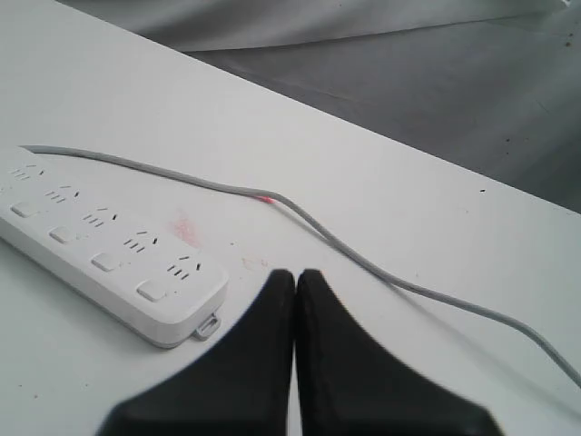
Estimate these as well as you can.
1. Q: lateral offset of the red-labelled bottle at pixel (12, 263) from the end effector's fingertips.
I'd need a view that shows the red-labelled bottle, and this one doesn't.
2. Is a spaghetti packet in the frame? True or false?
False
